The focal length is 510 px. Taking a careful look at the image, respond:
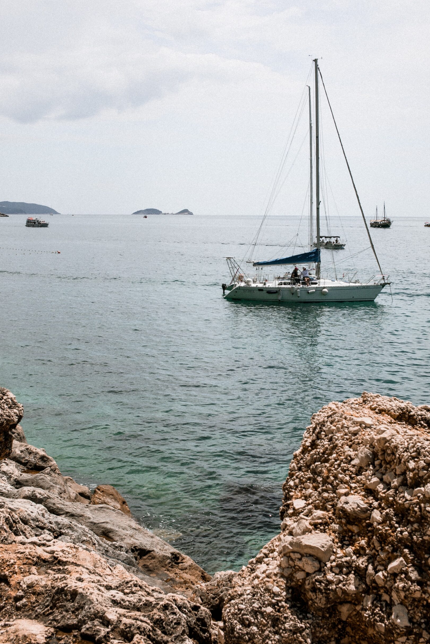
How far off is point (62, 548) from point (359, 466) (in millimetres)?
3296

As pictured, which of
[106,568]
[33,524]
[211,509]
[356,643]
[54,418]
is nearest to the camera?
[356,643]

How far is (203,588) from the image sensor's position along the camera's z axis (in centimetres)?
687

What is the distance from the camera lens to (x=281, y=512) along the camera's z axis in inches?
256

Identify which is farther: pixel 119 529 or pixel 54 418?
pixel 54 418

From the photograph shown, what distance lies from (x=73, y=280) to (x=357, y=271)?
3906cm

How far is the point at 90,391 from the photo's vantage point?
21.7m

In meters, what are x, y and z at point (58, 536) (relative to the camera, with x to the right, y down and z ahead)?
(-2.06, 2.83, 6.72)

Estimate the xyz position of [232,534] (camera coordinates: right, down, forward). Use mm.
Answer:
(411, 4882, 11686)

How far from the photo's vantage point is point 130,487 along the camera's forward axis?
1398 cm

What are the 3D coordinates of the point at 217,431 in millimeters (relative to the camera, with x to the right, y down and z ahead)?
(95, 3852, 17804)

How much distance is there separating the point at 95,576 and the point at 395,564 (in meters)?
2.79

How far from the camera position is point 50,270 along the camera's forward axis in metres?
67.4

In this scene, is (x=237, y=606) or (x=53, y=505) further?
(x=53, y=505)

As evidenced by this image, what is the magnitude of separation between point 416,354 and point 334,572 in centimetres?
2548

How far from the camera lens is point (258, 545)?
440 inches

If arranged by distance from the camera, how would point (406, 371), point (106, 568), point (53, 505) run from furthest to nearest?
point (406, 371), point (53, 505), point (106, 568)

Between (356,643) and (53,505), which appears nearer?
(356,643)

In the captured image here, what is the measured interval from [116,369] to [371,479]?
816 inches

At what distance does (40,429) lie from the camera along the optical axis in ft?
58.2

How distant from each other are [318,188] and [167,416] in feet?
100

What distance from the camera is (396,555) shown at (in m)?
4.54

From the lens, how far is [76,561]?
525 centimetres
